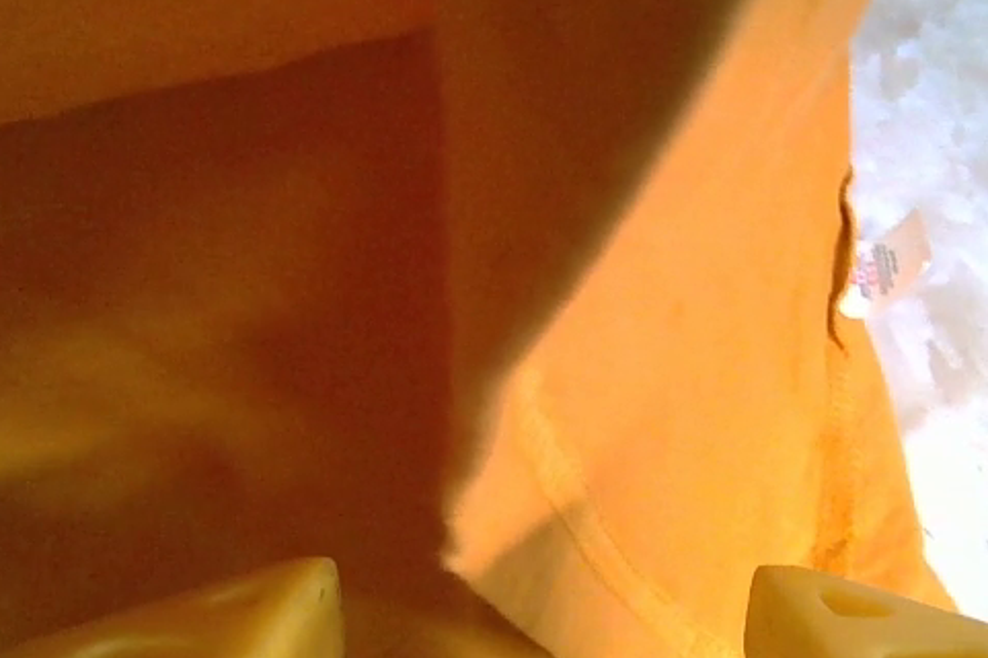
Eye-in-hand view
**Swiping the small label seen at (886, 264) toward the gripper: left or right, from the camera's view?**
left

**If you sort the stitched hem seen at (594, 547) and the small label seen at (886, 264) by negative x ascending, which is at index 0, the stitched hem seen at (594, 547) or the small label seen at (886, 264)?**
the small label

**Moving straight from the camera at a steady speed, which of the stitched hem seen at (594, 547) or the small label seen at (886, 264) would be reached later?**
the small label

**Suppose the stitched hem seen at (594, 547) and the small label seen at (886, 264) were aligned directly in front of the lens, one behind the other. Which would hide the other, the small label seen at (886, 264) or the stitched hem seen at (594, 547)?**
the stitched hem

